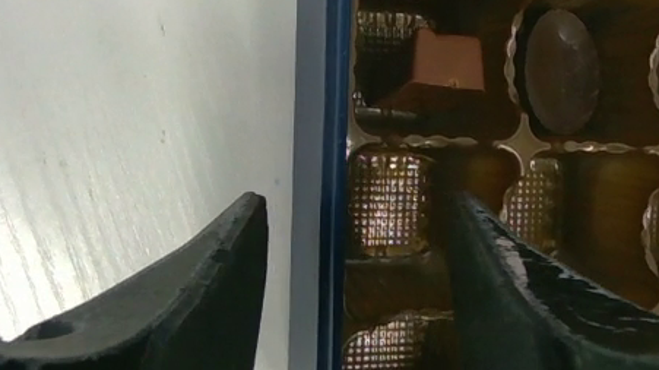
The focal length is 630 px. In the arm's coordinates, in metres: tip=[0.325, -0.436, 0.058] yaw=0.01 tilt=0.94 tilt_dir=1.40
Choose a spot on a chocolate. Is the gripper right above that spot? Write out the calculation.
Chocolate: pixel (563, 62)
Going straight down, the gripper lands at: (347, 201)
Error right in the image: about 0.067 m
Error up in the image: about 0.038 m
Image right, in the arm's axes = (cos(yaw), sin(yaw)) = (cos(0.01), sin(0.01)) = (1.000, 0.010)
Image up, in the arm's axes = (-sin(yaw), cos(yaw)) = (-0.010, 1.000)
Move = error right * image right + error up * image up = 0.067 * (1.000, 0.010) + 0.038 * (-0.010, 1.000) = (0.067, 0.039) m
New position = tip + move = (0.325, -0.436) + (0.067, 0.039) = (0.392, -0.397) m
Distance to move = sqrt(0.067^2 + 0.039^2) = 0.078 m
Lined up (within 0.02 m)? 0.078 >= 0.02, so no
